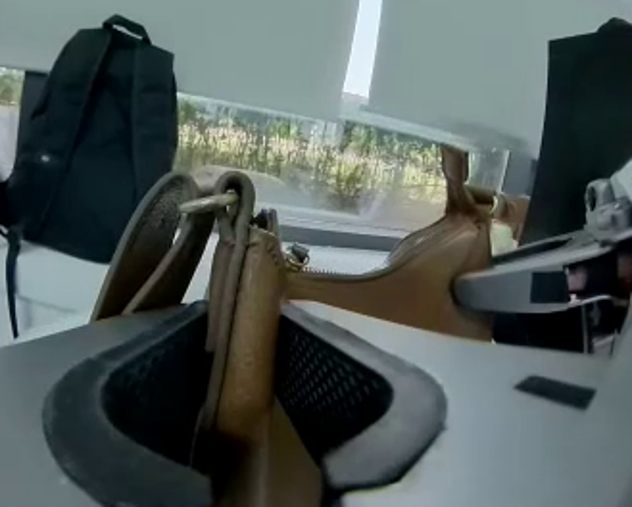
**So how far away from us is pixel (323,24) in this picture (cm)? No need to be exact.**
58

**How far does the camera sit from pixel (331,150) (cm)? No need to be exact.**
119

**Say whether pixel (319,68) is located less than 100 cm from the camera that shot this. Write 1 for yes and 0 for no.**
1

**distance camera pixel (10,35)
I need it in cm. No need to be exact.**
30

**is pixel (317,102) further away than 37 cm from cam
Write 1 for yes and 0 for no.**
1

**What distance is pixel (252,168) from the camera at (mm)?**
1140

